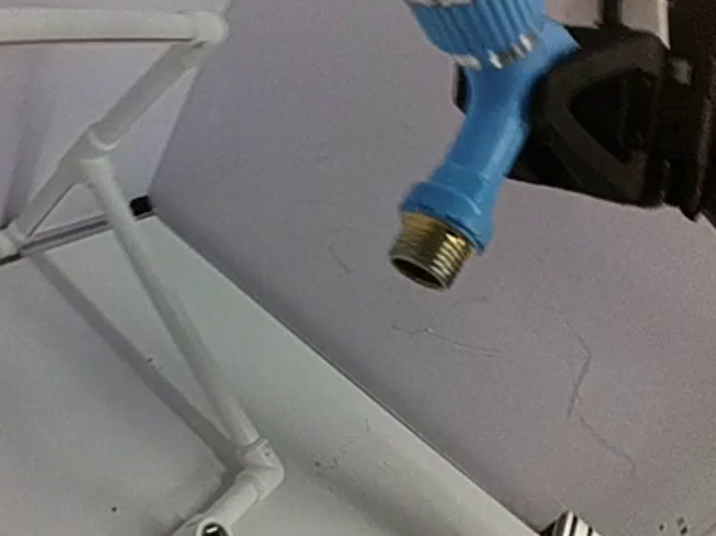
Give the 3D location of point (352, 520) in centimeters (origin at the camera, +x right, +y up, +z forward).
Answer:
(-0.1, -26.0, 61.1)

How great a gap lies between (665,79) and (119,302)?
617 mm

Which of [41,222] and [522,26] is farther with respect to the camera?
[41,222]

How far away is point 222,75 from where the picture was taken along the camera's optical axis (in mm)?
793

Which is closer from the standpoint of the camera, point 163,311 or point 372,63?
point 163,311

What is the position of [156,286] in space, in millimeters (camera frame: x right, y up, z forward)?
(-190, -18, 567)

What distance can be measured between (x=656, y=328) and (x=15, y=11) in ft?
2.220

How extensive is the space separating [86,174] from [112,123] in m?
0.061

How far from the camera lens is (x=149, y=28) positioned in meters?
0.408

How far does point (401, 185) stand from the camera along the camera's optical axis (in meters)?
0.736

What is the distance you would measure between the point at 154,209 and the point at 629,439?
0.729 meters

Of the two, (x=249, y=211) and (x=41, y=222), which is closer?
(x=41, y=222)

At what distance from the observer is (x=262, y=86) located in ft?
2.545

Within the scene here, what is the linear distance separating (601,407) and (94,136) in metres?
0.637

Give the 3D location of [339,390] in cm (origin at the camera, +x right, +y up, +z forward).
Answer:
(-2.1, -15.2, 76.4)

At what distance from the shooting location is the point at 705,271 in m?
0.616

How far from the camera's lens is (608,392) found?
0.694 m

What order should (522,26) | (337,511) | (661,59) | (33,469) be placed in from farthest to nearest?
(337,511), (33,469), (661,59), (522,26)

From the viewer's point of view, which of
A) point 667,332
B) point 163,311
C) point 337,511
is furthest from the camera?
point 667,332

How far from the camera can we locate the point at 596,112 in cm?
22.0

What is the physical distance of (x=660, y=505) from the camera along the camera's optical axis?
0.698m

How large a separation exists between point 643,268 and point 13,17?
63.4 cm

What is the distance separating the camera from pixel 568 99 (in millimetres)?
188
